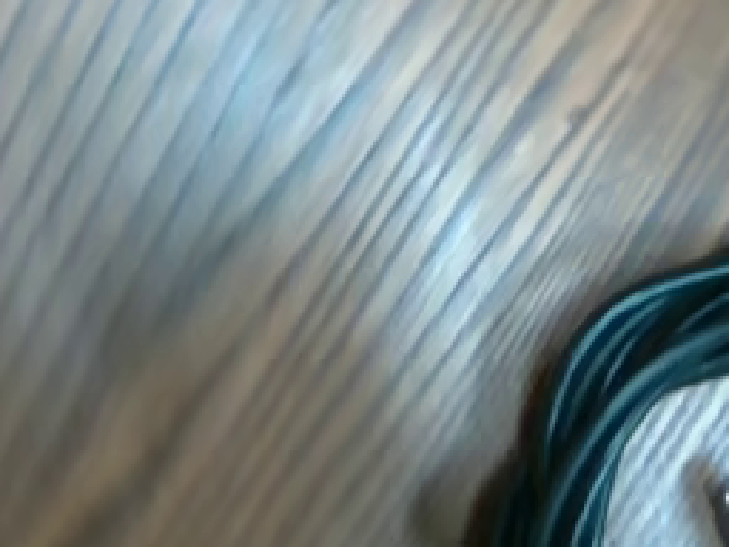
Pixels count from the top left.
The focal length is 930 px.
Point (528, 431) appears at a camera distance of 188 millimetres.
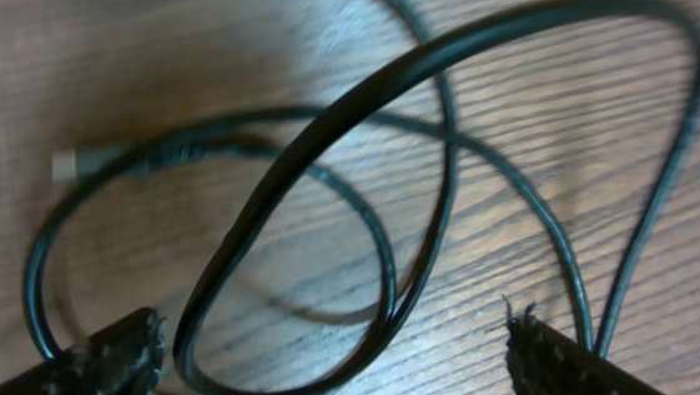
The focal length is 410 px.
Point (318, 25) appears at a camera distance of 127 millimetres.
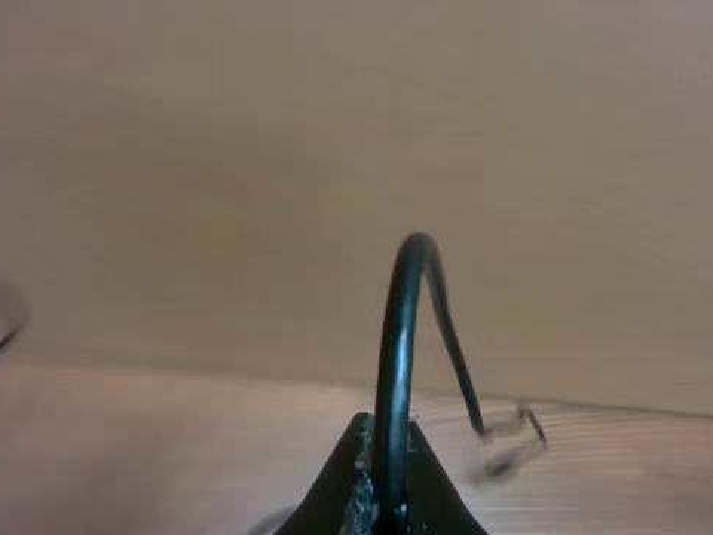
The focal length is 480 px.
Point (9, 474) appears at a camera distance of 403 millimetres.
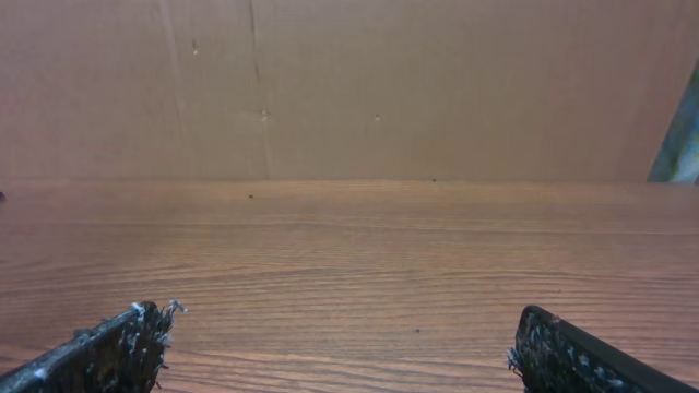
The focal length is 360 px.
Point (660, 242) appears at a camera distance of 439 millimetres.
